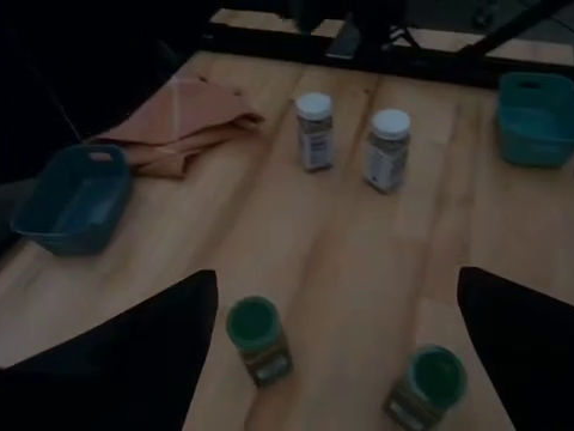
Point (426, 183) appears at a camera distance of 21in.
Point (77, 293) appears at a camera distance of 19in.
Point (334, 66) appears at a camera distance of 29in.
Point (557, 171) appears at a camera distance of 21in.
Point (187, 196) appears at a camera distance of 22in.
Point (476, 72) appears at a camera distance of 26in.
